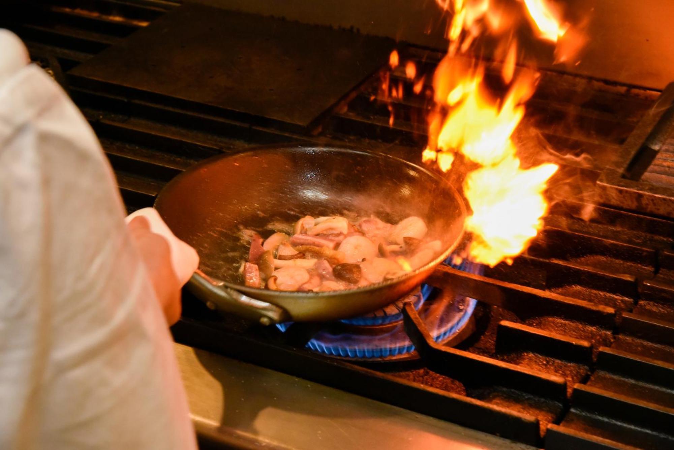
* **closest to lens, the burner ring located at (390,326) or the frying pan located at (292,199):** the burner ring
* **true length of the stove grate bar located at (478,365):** 14.7 cm
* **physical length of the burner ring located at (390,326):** 15.8 cm
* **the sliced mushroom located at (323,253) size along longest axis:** 4.9 cm
